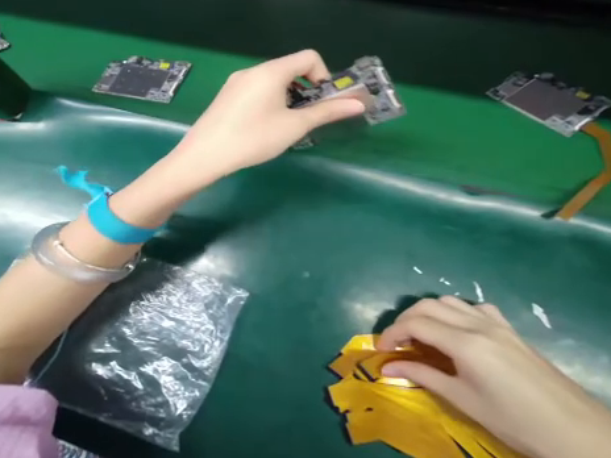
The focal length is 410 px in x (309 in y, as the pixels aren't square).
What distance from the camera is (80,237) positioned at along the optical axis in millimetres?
254

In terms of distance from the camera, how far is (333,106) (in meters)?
0.270

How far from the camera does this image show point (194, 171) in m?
0.239

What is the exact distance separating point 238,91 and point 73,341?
0.291 m

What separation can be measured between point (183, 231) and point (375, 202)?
0.567ft

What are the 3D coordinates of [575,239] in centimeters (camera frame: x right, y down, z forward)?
(20.8, 0.6, 36.1)

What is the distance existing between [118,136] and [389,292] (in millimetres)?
311

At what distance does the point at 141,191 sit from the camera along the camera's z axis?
0.787 feet

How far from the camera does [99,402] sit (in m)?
0.320

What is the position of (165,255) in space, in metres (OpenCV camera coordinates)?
(-0.124, 0.029, 0.356)

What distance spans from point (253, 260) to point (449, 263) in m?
0.156

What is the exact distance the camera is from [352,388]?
0.330m

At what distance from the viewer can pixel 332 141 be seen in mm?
401

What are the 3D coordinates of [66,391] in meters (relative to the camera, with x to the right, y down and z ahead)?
(-0.184, 0.162, 0.324)

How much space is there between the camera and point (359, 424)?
324mm

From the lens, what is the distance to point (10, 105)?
34.7cm
